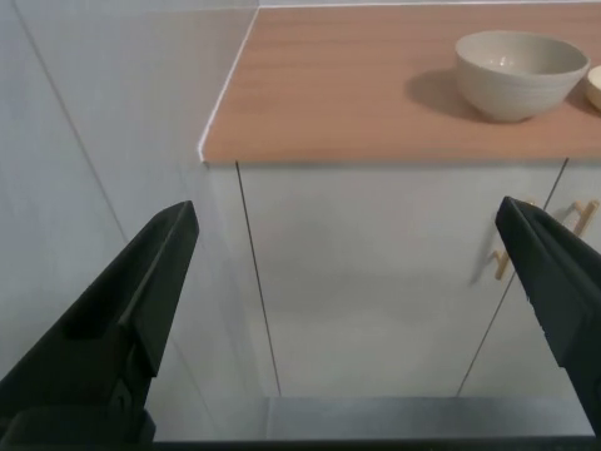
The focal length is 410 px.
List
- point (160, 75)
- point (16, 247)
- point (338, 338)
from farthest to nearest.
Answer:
point (338, 338) → point (160, 75) → point (16, 247)

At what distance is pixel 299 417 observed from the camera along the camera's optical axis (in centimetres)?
96.6

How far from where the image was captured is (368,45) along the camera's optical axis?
0.702 meters

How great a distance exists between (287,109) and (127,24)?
0.245 metres

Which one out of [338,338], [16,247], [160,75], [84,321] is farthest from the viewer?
[338,338]

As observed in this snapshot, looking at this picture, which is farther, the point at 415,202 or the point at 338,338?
the point at 338,338

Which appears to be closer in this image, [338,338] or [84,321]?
[84,321]

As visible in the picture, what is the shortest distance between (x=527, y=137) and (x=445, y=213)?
131mm

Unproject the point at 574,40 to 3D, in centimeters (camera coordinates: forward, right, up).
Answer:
(72.2, 50.4, 34.1)

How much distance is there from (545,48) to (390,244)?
31.8cm

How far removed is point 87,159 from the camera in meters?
0.241

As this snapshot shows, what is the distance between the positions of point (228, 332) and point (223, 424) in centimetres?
12.2

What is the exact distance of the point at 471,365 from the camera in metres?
0.819

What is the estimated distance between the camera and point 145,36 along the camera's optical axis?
1.027 ft

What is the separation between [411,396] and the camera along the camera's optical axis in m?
0.937

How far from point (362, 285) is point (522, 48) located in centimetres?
39.3

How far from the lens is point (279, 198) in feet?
1.650

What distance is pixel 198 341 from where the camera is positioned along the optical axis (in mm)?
440

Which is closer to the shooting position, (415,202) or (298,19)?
(415,202)

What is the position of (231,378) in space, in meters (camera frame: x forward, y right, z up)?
(0.593, -0.101, -0.223)

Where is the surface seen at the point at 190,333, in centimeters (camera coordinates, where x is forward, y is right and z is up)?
(41.6, -11.1, -11.0)

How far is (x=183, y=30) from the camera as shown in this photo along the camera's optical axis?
1.278 feet

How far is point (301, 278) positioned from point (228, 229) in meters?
0.144
